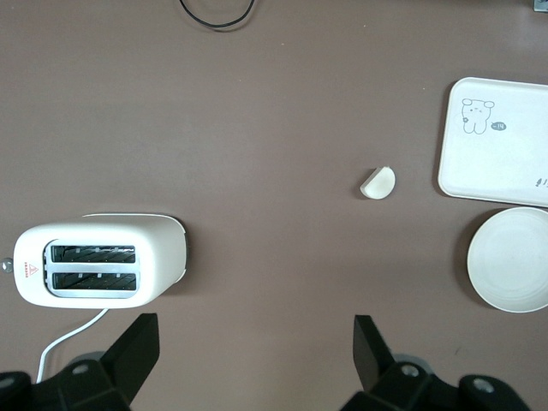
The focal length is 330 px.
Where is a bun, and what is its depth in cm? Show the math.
Pixel: (378, 182)
Edges: (368, 197), (391, 170)
Size in the image = √((391 − 368)² + (197 − 170)²) = 35 px
Real size ≈ 6.4 cm
Distance from the camera = focal length × real size ÷ size in the image = 330 × 6.4 ÷ 35 = 60.3 cm
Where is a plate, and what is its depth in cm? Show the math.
Pixel: (512, 259)
Edges: (507, 209), (507, 311)
Size in the image = 311 − 209 = 102 px
Real size ≈ 19.5 cm
Distance from the camera = focal length × real size ÷ size in the image = 330 × 19.5 ÷ 102 = 63.1 cm
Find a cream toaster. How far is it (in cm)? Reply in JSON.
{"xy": [98, 272], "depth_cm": 52.6}
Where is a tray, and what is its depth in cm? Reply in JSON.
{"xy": [497, 142], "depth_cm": 61.9}
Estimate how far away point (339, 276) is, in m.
0.647
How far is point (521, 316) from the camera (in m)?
0.644
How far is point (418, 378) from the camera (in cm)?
10.0
